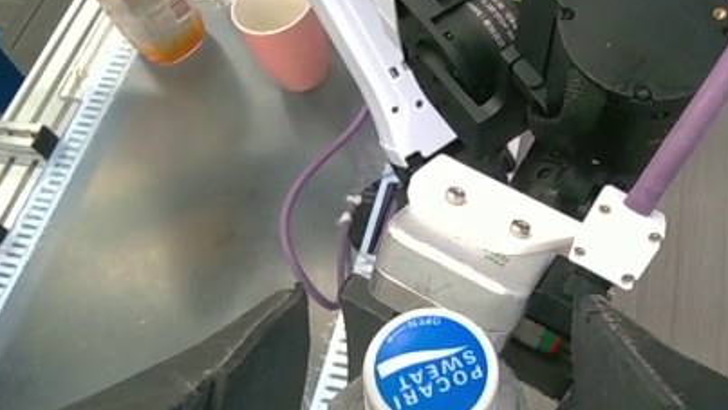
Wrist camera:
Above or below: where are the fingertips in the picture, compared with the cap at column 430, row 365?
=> Above
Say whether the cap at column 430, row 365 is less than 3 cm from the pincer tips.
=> Yes
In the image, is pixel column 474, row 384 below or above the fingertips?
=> Below
